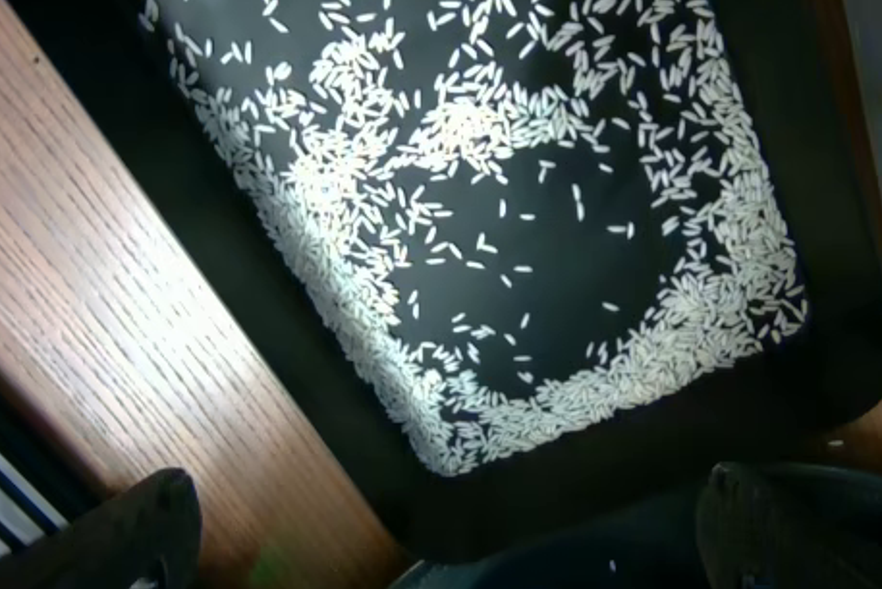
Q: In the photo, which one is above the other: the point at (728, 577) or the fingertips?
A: the fingertips
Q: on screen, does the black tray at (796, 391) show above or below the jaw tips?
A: above
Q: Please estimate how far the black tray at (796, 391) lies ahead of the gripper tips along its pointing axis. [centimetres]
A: 11.6 centimeters
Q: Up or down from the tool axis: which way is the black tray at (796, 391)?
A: down
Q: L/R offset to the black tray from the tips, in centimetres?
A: 12.6 centimeters right
